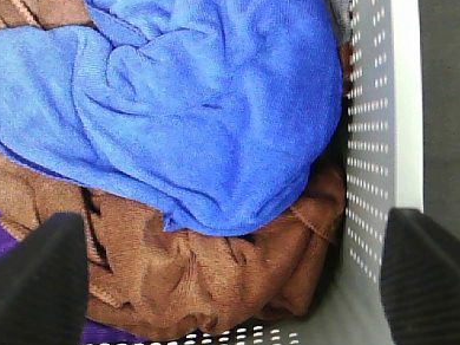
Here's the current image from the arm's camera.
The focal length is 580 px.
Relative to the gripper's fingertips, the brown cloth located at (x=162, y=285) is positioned 1.4 inches left, 5.5 inches down and 6.6 inches forward.
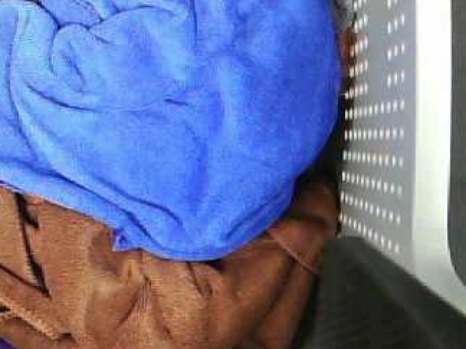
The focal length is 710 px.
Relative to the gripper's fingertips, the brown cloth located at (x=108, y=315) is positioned 0.4 inches left, 5.3 inches down and 6.7 inches forward.
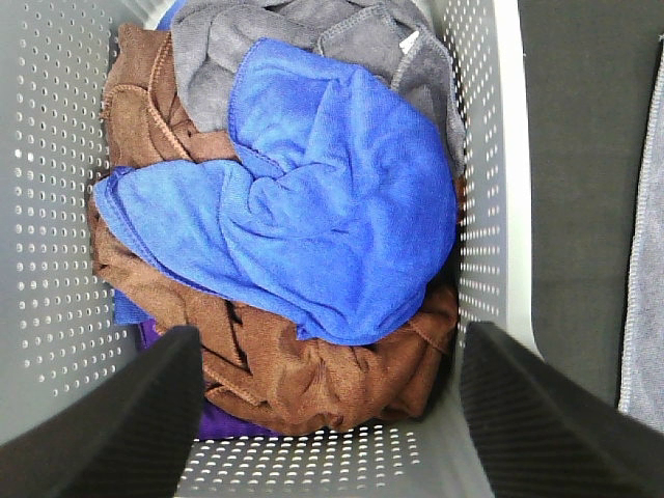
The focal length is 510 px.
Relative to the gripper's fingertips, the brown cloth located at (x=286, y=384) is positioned 1.0 inches left, 5.4 inches down and 6.6 inches forward.
